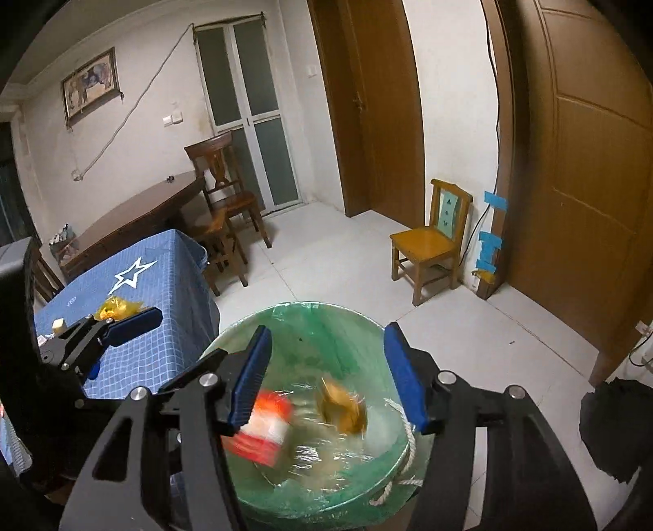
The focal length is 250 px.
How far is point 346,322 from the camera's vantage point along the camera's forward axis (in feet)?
0.940

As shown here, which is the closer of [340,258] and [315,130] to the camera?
[340,258]

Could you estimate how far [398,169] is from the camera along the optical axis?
5.021 feet

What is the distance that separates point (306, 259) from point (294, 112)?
1406 mm

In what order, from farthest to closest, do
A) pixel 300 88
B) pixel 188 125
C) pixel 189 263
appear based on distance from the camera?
1. pixel 300 88
2. pixel 188 125
3. pixel 189 263

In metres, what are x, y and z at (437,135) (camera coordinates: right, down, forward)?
(0.485, -0.606, 0.933)

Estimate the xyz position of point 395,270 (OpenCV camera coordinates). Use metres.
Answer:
(0.340, -0.003, 1.268)

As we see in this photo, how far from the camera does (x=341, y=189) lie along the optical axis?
191.6 cm

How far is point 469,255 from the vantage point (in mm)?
1065

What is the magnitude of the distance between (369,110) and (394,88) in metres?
0.321

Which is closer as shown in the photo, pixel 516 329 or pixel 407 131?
pixel 516 329

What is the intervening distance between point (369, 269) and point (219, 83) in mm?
1955

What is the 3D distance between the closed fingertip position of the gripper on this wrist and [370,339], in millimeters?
154

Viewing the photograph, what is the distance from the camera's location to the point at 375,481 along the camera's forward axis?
0.437 ft

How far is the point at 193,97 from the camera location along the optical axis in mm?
1450

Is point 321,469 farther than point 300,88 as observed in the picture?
No

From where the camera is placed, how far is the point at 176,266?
439mm

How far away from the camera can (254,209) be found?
1.702 m

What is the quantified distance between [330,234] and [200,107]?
1.544 m

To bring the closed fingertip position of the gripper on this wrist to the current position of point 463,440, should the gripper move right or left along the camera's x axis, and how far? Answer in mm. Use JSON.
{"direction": "right", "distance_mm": 35}

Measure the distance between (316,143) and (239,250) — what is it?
3.723ft

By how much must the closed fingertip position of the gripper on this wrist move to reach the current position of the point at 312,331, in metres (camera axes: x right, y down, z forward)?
(-0.023, 0.042, 0.187)

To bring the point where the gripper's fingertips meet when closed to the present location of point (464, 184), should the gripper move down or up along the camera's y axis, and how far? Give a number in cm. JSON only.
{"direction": "up", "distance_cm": 41.0}

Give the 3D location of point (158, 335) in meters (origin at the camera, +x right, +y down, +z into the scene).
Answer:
(-0.231, 0.088, 0.274)

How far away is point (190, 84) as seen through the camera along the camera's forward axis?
4.510 feet

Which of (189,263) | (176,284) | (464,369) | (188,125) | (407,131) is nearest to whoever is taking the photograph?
(176,284)

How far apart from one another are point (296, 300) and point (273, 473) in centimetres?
111.9
